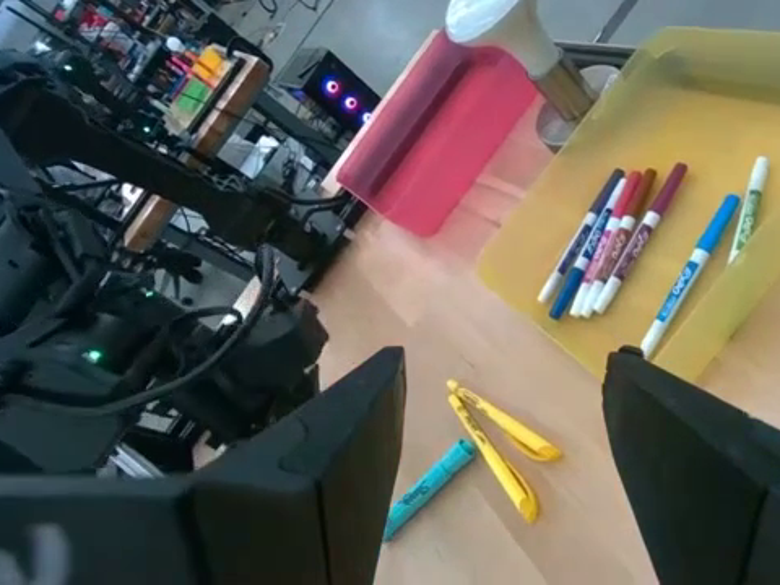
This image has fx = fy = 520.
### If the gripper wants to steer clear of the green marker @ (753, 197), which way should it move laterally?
Left.

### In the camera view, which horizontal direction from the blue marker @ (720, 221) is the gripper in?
Left.

